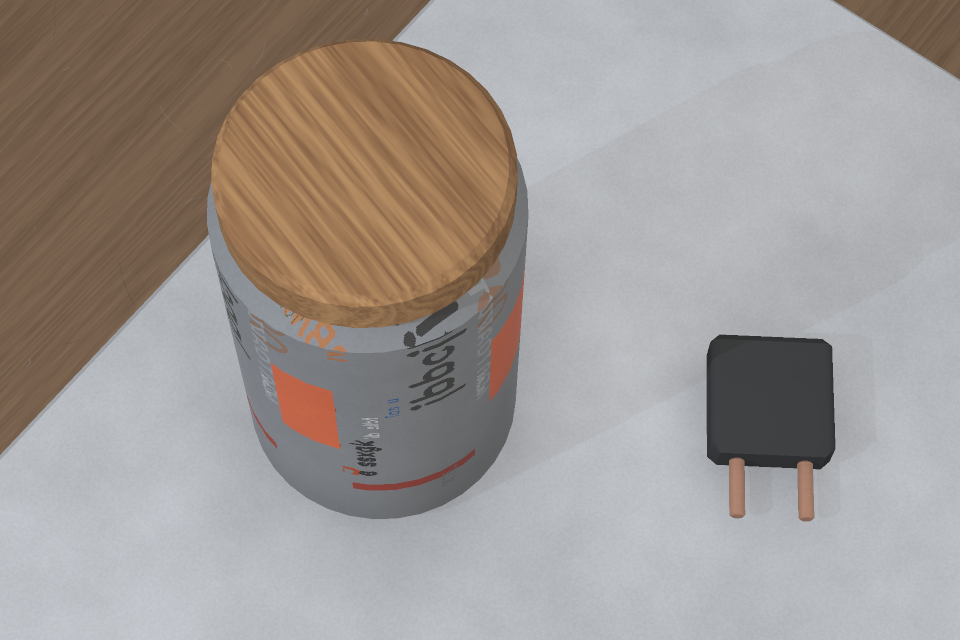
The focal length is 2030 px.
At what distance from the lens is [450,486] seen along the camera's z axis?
55.0 cm

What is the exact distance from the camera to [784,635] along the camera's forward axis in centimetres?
55.1

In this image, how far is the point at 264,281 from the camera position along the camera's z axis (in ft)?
1.468

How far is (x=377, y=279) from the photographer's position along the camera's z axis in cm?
44.2

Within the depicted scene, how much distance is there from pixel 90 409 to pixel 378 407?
0.413ft

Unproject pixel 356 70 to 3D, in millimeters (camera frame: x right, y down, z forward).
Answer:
(-28, -57, 464)

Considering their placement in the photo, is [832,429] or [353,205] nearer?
[353,205]

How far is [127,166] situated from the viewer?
1.402 metres

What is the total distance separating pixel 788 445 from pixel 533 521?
2.90 inches

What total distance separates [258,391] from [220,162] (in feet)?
0.260

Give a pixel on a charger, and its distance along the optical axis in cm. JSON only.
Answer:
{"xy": [770, 410], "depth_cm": 56.3}

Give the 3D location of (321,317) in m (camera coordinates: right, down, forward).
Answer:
(-0.035, -0.001, 0.449)

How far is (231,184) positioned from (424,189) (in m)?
0.043

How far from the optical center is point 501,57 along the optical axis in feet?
2.061

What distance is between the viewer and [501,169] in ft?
1.489

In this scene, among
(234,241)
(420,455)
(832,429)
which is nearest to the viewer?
(234,241)

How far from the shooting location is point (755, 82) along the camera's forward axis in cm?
62.5

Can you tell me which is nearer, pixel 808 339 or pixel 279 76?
pixel 279 76
